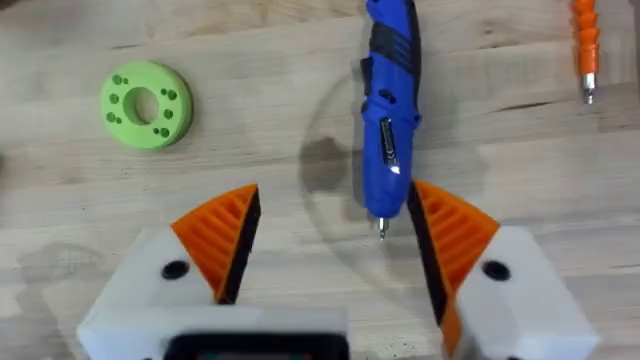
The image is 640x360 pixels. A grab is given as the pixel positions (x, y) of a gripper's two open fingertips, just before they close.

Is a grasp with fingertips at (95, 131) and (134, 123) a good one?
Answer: No

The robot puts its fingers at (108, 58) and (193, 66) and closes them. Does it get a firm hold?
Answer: No

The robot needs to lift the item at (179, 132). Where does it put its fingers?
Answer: [[148, 100], [155, 164]]

